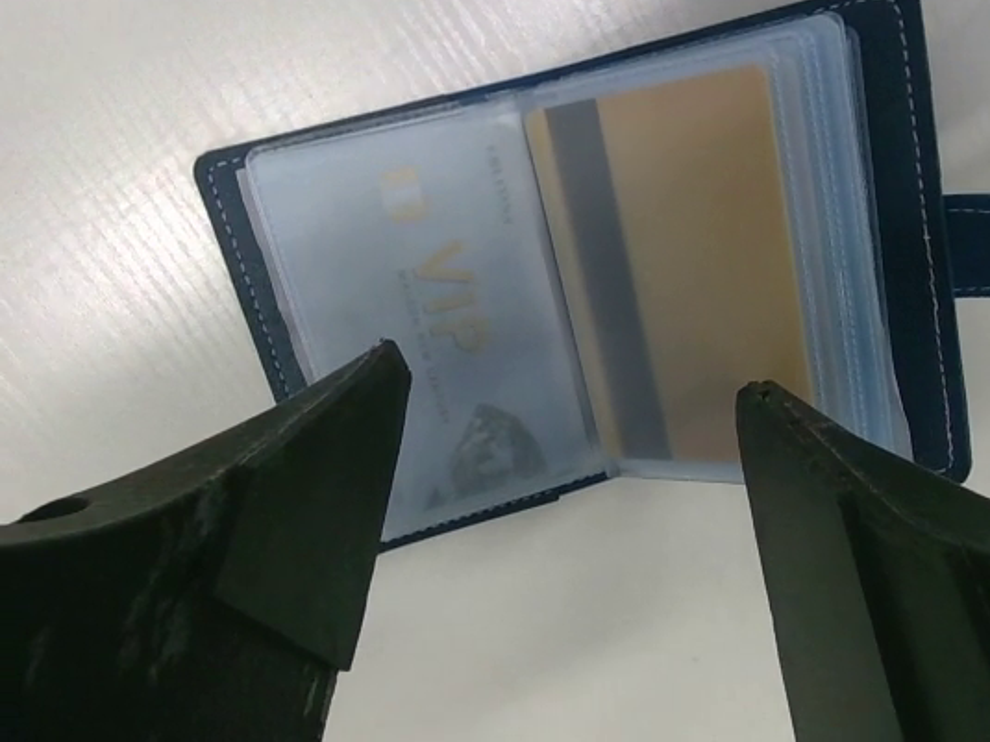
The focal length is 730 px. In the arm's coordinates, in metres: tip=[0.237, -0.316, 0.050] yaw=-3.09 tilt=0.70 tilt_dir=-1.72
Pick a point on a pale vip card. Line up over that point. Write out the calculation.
Pale vip card: pixel (404, 234)
Spot straight below the gripper: (552, 364)
Offset right in the image ≈ -0.033 m
Offset up in the image ≈ 0.032 m
Image right, in the arm's axes = (cos(yaw), sin(yaw)) = (cos(-3.09), sin(-3.09)) = (-0.999, -0.052)
Image up, in the arm's axes = (-sin(yaw), cos(yaw)) = (0.052, -0.999)
Move = offset right × image right + offset up × image up = -0.033 × (-0.999, -0.052) + 0.032 × (0.052, -0.999) = (0.035, -0.030) m
New position = tip + move = (0.237, -0.316) + (0.035, -0.030) = (0.272, -0.346) m
Distance to move = √(0.035² + (-0.030)²) = 0.046 m
Lined up to begin with (within 0.02 m)? 0.046 ≥ 0.02, so no
